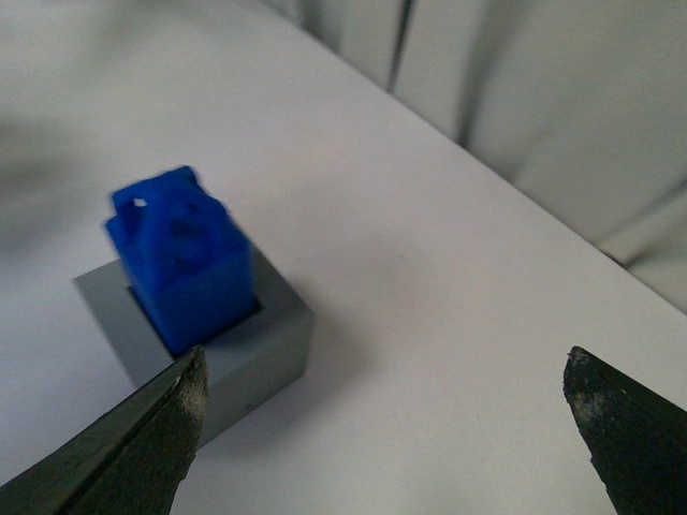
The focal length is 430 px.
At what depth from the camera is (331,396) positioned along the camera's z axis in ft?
0.929

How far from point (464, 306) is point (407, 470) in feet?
0.459

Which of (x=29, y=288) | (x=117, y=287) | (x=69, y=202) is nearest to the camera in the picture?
(x=117, y=287)

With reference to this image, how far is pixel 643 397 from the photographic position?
7.9 cm

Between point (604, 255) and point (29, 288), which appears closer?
point (29, 288)

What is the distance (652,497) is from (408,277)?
28.5 cm

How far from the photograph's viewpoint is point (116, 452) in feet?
0.217

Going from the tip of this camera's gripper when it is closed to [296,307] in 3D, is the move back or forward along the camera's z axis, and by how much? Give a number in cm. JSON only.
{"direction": "forward", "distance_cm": 12.4}

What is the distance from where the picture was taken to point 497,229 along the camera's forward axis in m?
0.413

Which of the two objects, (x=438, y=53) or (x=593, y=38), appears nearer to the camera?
(x=593, y=38)

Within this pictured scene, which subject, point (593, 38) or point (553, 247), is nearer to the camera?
point (593, 38)

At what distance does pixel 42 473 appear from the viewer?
0.062 m

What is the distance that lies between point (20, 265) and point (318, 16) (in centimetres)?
45.2

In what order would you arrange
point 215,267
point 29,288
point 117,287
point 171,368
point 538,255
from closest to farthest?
point 171,368
point 215,267
point 117,287
point 29,288
point 538,255

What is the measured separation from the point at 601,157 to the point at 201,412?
1.232 feet

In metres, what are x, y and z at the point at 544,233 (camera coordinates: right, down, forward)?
(0.197, -0.029, 0.417)

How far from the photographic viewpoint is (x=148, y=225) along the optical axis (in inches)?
6.11

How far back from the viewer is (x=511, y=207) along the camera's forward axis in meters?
0.434

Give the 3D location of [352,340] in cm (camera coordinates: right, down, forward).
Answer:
(0.6, 5.7, 31.3)

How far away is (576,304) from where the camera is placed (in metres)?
0.369

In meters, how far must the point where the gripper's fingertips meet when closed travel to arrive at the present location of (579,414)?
0.046

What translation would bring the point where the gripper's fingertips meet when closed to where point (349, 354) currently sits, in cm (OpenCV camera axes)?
(-0.4, 4.3, 20.4)

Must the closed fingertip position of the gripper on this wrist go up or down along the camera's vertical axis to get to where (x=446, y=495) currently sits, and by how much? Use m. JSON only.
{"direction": "down", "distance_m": 0.117}

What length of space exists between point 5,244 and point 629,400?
1.306 ft

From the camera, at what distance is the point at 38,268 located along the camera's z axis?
313 millimetres

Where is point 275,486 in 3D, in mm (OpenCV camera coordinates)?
(-40, 129, 245)

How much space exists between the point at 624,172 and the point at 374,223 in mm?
208
